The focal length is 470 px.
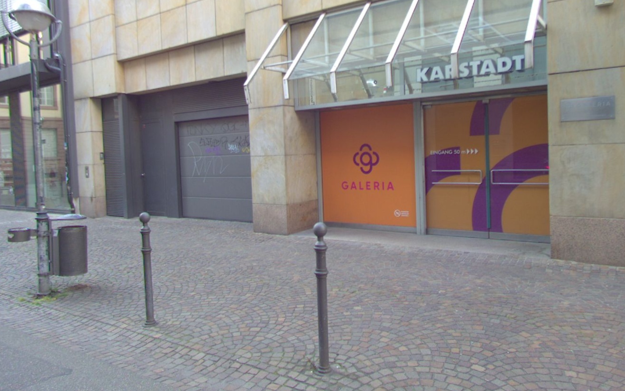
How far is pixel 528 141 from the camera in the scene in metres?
7.26

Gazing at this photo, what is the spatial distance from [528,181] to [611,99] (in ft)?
6.09

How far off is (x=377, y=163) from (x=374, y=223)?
1.09 meters

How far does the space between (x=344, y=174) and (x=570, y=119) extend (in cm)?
420

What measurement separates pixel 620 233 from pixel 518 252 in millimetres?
1355

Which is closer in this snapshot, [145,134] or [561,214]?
[561,214]

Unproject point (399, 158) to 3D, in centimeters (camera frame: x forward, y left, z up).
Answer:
(846, -156, 64)

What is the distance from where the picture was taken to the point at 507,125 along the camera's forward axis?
7.40m

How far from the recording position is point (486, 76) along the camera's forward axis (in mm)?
6902

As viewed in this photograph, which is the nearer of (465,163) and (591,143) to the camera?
(591,143)

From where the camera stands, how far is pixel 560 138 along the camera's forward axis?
6056 millimetres

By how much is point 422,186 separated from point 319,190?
2158 mm

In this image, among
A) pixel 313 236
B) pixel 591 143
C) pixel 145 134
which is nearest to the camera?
pixel 591 143

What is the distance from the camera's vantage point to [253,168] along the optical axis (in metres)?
10.1

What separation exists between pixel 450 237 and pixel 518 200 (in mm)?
1229

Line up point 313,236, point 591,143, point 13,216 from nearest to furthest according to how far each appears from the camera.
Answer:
point 591,143 < point 313,236 < point 13,216

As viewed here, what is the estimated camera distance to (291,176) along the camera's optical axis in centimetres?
879

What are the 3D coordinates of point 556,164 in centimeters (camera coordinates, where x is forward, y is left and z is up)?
(612, -313, 39)

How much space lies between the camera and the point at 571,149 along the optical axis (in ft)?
19.7

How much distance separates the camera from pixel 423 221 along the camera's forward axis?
8.29m

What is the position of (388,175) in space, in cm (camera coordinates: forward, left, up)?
(863, -138, 36)

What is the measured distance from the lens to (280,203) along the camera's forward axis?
8.75 meters

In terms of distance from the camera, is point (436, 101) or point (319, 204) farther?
point (319, 204)
